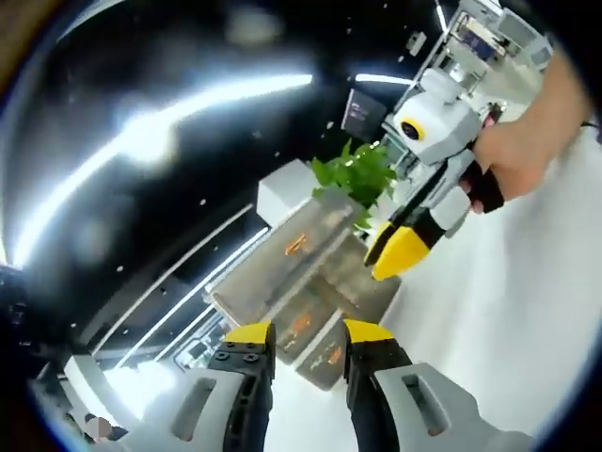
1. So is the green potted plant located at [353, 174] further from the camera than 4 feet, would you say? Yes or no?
No
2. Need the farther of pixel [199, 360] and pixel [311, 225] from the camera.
Pixel [199, 360]
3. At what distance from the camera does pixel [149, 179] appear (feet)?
Approx. 5.8 feet
